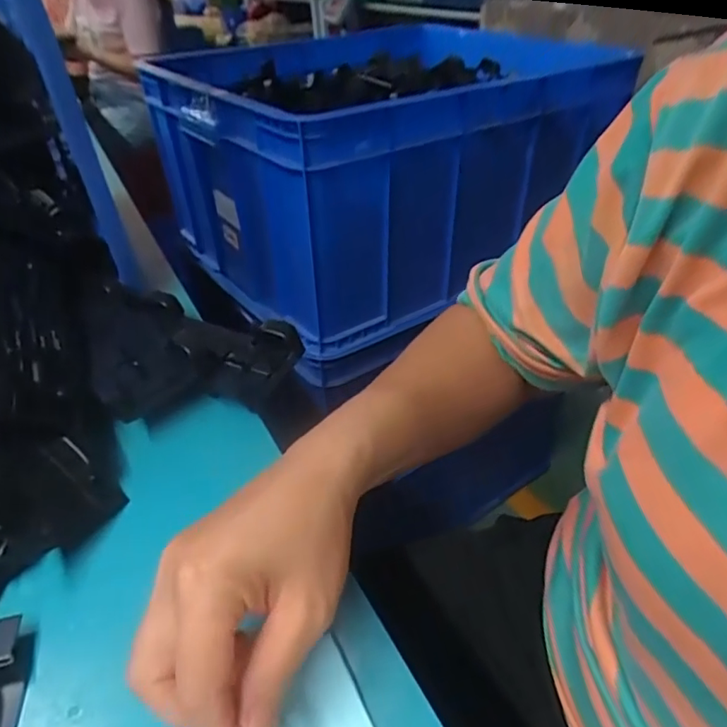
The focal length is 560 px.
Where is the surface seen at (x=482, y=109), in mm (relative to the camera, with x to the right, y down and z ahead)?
(139, -297, 652)

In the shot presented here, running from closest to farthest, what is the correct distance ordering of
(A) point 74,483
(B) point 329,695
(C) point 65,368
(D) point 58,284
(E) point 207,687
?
1. (E) point 207,687
2. (B) point 329,695
3. (A) point 74,483
4. (C) point 65,368
5. (D) point 58,284

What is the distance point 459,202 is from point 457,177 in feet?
0.126

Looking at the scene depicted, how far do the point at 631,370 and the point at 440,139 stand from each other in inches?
17.66

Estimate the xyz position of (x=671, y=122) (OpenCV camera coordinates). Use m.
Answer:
(0.137, -0.107, 0.248)

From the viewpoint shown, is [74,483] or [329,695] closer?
[329,695]

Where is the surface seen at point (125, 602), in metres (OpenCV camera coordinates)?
(-0.133, 0.134, 0.313)

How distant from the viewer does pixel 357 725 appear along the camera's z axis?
0.251m

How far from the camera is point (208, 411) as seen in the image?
0.414 metres

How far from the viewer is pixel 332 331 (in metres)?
0.697

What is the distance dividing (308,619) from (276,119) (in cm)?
46.5

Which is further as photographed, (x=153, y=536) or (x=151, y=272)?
(x=151, y=272)

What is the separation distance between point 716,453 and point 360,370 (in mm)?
529

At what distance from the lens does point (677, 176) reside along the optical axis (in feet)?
0.792

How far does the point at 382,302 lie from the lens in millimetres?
710

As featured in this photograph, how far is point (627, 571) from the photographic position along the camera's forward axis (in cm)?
27.4

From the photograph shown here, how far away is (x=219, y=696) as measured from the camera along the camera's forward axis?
0.666 ft

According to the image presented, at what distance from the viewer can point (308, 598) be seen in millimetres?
225

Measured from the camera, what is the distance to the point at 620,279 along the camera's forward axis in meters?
0.266

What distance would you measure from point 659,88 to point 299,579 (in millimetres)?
270

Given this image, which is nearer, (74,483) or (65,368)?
(74,483)

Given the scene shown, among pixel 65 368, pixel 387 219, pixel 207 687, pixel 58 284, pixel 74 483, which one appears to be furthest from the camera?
pixel 387 219

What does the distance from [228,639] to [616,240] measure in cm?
24.3
